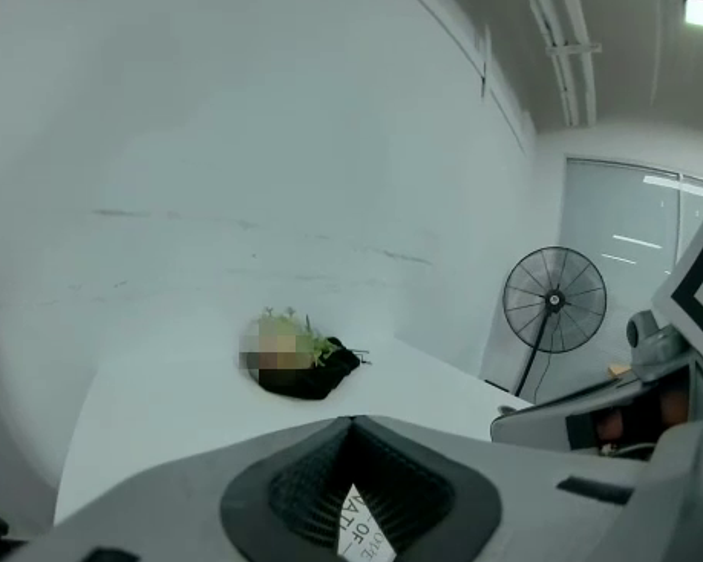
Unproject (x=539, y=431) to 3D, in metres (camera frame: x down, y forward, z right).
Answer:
(0.077, 0.089, 0.102)

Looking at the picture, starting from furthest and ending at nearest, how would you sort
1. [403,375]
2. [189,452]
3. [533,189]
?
[533,189] → [403,375] → [189,452]

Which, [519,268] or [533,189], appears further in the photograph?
[533,189]

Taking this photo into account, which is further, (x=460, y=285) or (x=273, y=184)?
(x=460, y=285)

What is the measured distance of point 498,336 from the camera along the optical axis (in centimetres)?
197.3

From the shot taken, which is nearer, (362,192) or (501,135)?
(362,192)

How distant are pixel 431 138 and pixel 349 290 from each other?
66.6cm

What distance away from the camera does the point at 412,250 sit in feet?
2.832

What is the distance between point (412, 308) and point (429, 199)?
1.447ft

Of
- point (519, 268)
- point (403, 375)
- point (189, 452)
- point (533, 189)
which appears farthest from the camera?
point (533, 189)

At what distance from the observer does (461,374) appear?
646mm

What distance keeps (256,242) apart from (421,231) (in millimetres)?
621

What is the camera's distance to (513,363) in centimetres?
194.0

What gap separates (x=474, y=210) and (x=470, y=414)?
40.34 inches

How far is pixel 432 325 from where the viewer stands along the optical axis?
1078 mm

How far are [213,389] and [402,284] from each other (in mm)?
693

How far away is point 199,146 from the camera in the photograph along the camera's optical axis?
0.387 meters

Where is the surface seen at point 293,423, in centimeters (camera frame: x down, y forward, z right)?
(24.0, 34.2, -9.9)

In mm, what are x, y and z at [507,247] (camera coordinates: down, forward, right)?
(-278, 1596, 1194)

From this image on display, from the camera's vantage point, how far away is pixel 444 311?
3.709 ft

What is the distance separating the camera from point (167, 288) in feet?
1.308

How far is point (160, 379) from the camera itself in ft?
1.172

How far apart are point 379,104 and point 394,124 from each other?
0.083 meters
